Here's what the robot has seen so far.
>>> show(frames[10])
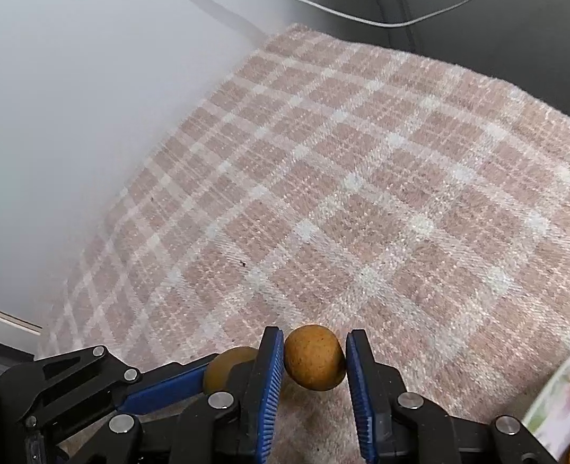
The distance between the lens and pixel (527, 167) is 13.9cm.
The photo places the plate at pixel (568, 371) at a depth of 7.0cm.
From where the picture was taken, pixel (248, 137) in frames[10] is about 24.8cm away.
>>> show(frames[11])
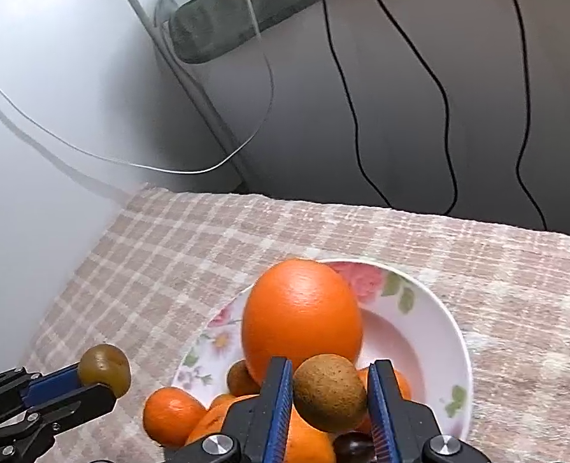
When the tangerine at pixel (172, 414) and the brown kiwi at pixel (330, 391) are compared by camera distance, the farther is the tangerine.
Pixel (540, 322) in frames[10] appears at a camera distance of 10.7cm.
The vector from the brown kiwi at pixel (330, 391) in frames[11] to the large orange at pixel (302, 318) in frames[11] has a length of 7.1cm.
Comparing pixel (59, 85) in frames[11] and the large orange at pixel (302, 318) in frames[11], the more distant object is pixel (59, 85) in frames[11].
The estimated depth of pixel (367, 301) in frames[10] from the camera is 14.9cm.
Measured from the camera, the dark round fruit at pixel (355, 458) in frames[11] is 15.1cm away.
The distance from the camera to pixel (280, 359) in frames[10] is 11.0cm.
